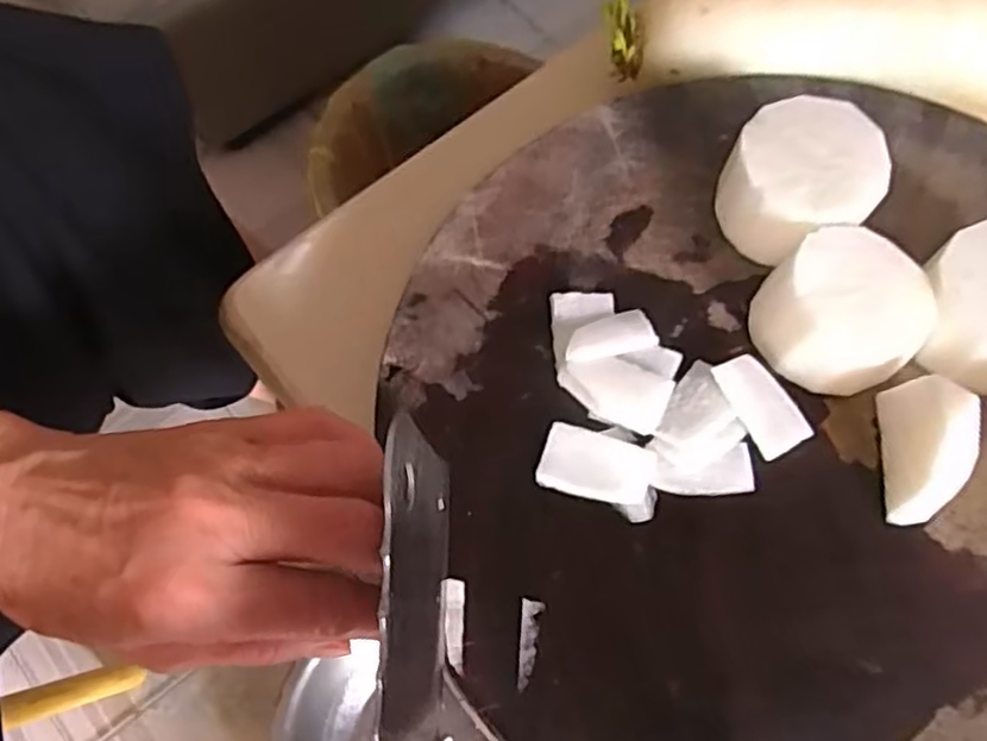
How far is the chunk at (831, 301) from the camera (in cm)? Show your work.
Edges: (903, 251), (782, 378)
Real span ≈ 6.1 cm
Span in the image = sqrt((903 - 782)^2 + (378 - 251)^2) = 175 px
Focal length ≈ 780 px
Depth = focal length * real span / span in the image = 780 * 6.1 / 175 = 27.2 cm
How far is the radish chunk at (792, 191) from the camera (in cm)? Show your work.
Edges: (717, 181), (891, 180)
Real span ≈ 6.4 cm
Span in the image = sqrt((891 - 717)^2 + (181 - 180)^2) = 174 px
Depth = focal length * real span / span in the image = 780 * 6.4 / 174 = 28.7 cm
